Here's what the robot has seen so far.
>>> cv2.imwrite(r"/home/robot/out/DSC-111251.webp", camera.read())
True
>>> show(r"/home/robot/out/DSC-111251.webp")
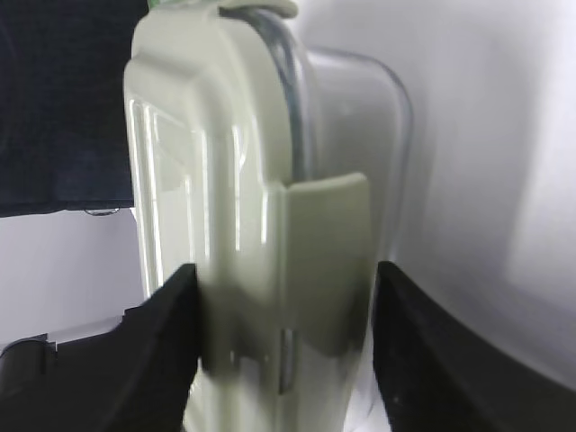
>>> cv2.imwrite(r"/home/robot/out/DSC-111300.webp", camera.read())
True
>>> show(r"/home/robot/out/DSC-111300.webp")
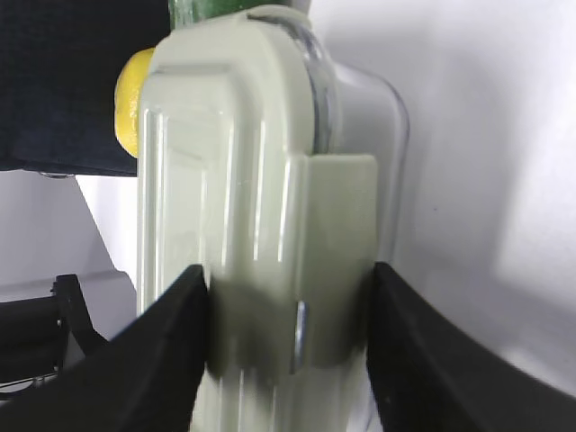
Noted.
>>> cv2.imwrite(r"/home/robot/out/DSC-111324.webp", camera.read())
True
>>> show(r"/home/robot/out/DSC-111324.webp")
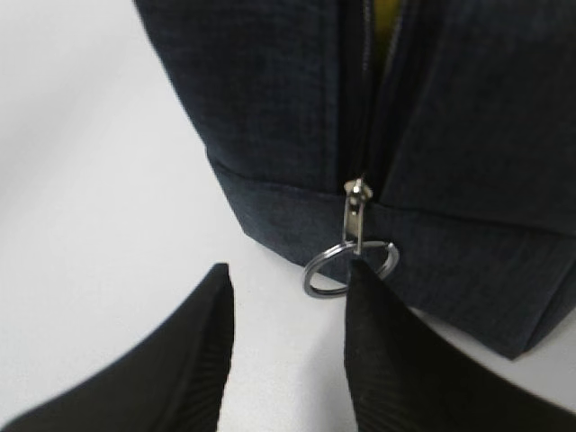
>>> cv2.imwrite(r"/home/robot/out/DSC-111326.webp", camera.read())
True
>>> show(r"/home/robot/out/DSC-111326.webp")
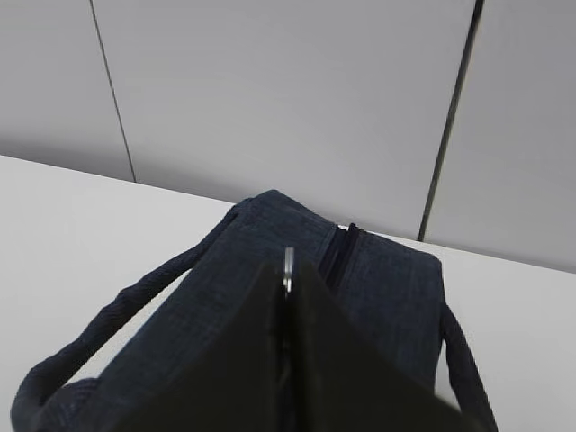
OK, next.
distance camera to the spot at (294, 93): 48 cm
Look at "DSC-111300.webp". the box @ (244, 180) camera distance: 10 cm
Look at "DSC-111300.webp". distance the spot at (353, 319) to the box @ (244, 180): 4 cm
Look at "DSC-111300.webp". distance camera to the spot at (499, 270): 11 cm
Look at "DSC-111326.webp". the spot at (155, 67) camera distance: 53 cm
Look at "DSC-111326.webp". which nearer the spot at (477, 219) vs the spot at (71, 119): the spot at (477, 219)
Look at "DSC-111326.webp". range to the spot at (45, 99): 62 cm
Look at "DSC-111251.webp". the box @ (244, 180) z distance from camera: 9 cm
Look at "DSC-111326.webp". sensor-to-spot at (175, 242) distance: 51 cm
